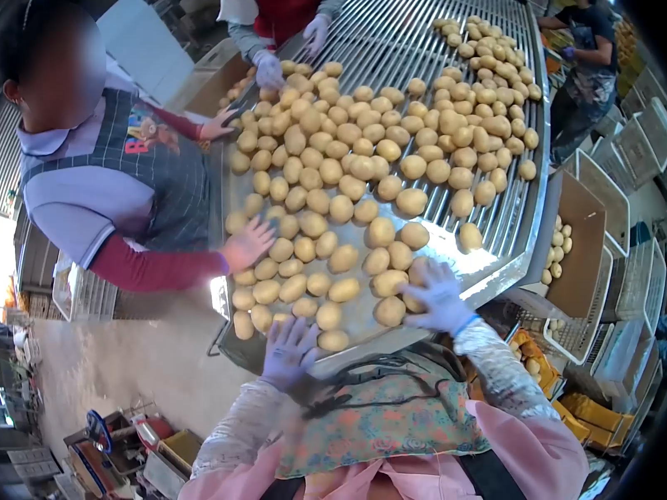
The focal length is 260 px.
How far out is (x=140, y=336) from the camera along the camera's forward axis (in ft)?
4.454

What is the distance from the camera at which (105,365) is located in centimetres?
137.6

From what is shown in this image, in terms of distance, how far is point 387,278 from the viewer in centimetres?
56.2

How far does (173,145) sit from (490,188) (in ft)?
2.506

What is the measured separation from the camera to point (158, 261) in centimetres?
41.7

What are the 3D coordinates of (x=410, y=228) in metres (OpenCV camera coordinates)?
(0.179, -0.048, 0.578)

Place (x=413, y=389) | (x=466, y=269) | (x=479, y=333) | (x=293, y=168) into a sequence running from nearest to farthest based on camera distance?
1. (x=413, y=389)
2. (x=479, y=333)
3. (x=466, y=269)
4. (x=293, y=168)

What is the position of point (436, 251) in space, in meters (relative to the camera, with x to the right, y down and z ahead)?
(0.254, 0.005, 0.599)

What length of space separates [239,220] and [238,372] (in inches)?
42.33

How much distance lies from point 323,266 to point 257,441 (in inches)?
17.20

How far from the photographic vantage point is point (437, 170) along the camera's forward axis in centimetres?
57.9

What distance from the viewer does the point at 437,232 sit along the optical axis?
609 mm

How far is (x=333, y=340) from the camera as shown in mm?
576

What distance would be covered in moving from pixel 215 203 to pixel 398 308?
55.7 cm

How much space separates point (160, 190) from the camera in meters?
0.445

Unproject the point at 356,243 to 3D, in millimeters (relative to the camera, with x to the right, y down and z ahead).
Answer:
(55, -17, 625)

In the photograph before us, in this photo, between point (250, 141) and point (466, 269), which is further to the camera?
point (250, 141)

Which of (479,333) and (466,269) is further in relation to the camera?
(466,269)

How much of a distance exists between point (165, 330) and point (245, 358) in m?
0.997

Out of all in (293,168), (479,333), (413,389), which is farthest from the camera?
(293,168)

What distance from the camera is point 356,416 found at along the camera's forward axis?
0.272 m

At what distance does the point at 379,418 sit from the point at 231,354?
0.635 meters

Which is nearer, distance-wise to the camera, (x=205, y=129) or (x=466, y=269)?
(x=466, y=269)
